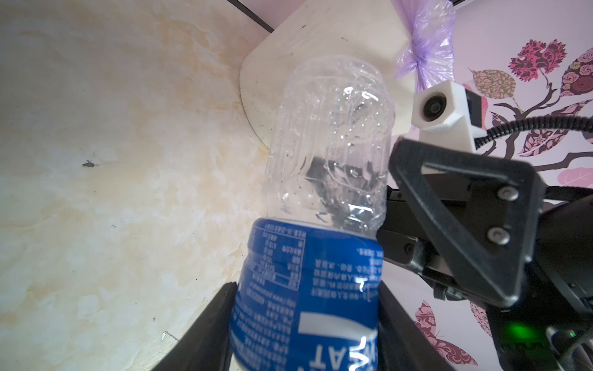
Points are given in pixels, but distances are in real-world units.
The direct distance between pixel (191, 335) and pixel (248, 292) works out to nineteen millimetres.
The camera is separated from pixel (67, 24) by two hundred millimetres.
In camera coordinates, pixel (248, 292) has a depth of sixty-nine millimetres.
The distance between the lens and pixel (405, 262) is one hundred thirty-nine millimetres.
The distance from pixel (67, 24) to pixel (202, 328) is two hundred ninety-nine millimetres.
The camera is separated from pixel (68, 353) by one hundred sixty-eight millimetres.
